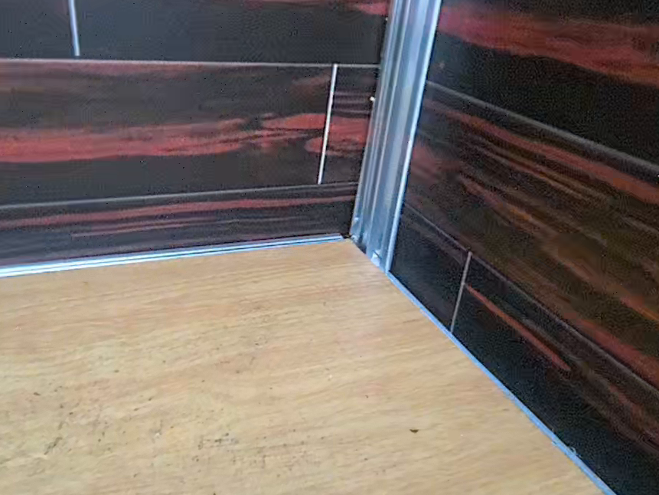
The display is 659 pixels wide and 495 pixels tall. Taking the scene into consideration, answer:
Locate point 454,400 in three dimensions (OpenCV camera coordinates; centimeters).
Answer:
(8.1, 9.6, 34.9)

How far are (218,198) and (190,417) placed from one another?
25.7 cm

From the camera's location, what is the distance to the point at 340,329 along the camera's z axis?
15.91 inches

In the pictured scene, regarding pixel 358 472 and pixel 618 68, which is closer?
pixel 358 472

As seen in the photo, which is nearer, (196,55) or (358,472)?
(358,472)

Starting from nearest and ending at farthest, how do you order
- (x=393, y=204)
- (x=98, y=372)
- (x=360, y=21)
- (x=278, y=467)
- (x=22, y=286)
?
(x=278, y=467) < (x=98, y=372) < (x=22, y=286) < (x=360, y=21) < (x=393, y=204)

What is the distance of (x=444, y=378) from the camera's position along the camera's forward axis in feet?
1.209

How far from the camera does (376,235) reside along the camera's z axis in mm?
561

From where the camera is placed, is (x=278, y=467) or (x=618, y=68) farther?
(x=618, y=68)

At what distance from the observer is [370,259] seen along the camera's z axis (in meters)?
0.529

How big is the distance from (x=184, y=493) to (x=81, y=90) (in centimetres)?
31.6

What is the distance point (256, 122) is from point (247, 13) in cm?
8.7

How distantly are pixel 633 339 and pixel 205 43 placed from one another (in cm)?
37.8

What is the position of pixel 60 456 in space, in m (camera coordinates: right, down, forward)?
(-0.144, 0.104, 0.251)

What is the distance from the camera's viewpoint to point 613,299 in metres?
0.356

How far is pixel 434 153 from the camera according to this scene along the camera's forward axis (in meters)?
0.502

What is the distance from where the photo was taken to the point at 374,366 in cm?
36.7

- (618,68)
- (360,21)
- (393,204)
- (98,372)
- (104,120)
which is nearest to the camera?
(98,372)

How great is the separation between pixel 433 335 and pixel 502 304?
0.064 meters

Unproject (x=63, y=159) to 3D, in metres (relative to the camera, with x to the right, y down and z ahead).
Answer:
(-0.230, -0.070, 0.425)

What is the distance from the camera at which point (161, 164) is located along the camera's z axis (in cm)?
46.6

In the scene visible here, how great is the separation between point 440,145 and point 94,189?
31.7 cm

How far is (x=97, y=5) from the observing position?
393mm
